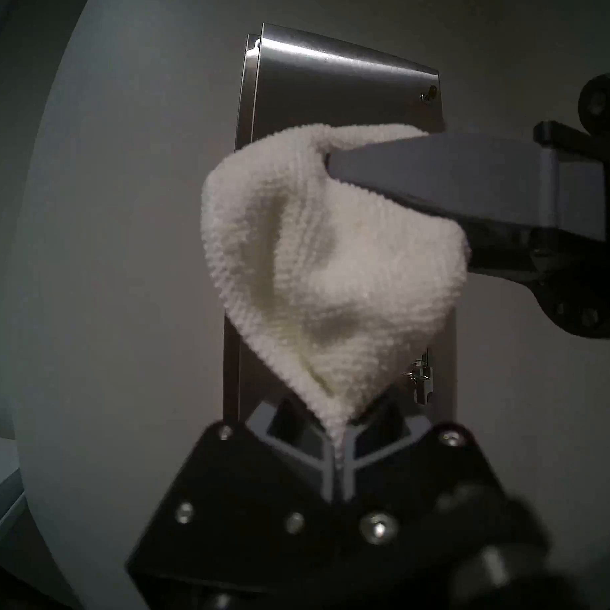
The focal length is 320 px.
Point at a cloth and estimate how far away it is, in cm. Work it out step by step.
Position in the image: (339, 282)
Endpoints: (288, 129), (387, 385)
Size in pixels = sqrt((387 - 288)^2 + (385 - 129)^2) = 274 px
Physical size ≈ 7.8 cm
Depth = focal length * physical size / size in pixels = 320 * 7.8 / 274 = 9.1 cm
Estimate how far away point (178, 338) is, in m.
0.394
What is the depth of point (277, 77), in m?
0.413
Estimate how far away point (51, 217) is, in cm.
35.6
